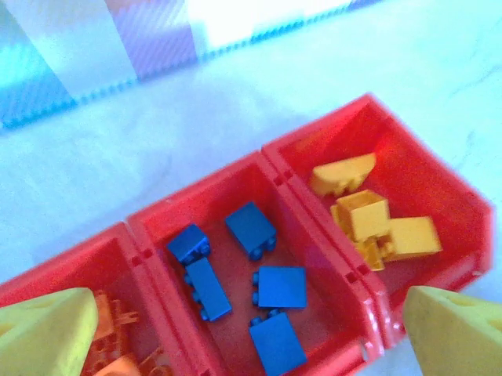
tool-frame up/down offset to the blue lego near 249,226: 3 inches down
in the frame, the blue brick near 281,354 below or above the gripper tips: below
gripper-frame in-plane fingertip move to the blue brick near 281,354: 1 inch right; 5 inches down
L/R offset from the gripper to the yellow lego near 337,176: 3 inches right
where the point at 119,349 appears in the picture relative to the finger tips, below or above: below
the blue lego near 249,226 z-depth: 11 inches
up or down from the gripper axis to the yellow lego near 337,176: down
